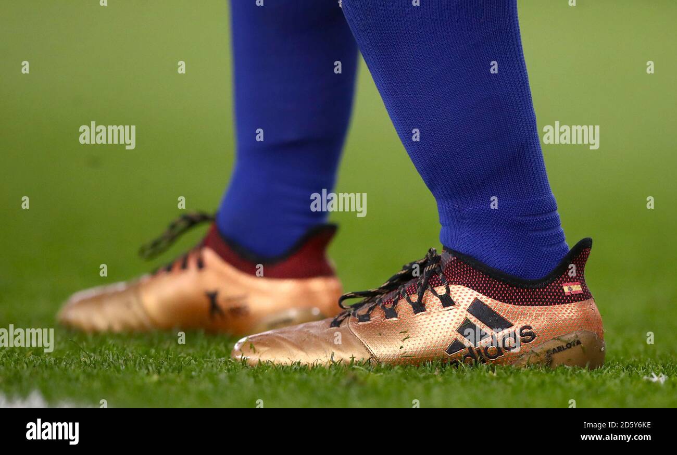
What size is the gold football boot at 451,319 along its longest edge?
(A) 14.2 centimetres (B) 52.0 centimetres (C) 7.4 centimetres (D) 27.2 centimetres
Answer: (D)
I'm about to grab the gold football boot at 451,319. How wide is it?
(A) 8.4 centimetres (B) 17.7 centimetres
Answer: (A)
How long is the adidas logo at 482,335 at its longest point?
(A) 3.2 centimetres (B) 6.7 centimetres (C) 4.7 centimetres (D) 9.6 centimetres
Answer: (B)
